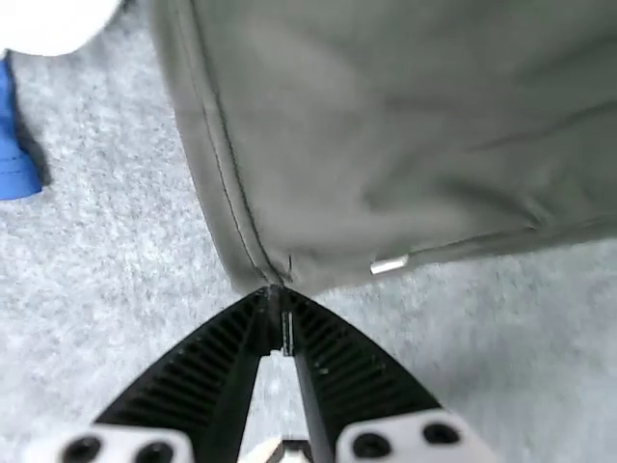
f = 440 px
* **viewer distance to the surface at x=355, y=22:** 171mm.
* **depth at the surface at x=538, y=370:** 228mm.
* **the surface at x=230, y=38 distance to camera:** 174mm.
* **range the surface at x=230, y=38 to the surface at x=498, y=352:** 196mm.
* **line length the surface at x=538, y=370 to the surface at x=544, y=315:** 33mm.
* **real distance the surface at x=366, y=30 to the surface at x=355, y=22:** 5mm.
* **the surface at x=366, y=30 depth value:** 172mm.
